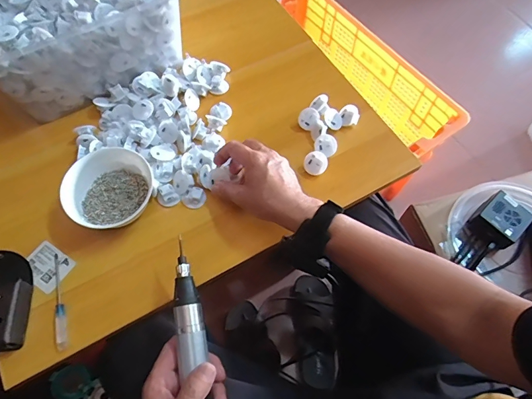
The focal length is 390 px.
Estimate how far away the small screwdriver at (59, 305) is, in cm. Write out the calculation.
Opposite edges: (58, 257), (58, 350)
Actual span across the view ≈ 11.5 cm
Apparent span = 350 - 257 = 93 px
Distance from the camera = focal length * actual span / apparent span = 390 * 11.5 / 93 = 48.2 cm
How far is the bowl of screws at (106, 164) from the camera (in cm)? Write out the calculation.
Opposite edges: (59, 187), (153, 187)
Actual span across the view ≈ 12.8 cm
Apparent span = 153 - 59 = 94 px
Distance from the camera = focal length * actual span / apparent span = 390 * 12.8 / 94 = 53.1 cm
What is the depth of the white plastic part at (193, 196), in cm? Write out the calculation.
Opposite edges: (186, 207), (203, 189)
Actual span across the view ≈ 3.5 cm
Apparent span = sqrt((203 - 186)^2 + (207 - 189)^2) = 25 px
Distance from the camera = focal length * actual span / apparent span = 390 * 3.5 / 25 = 54.6 cm
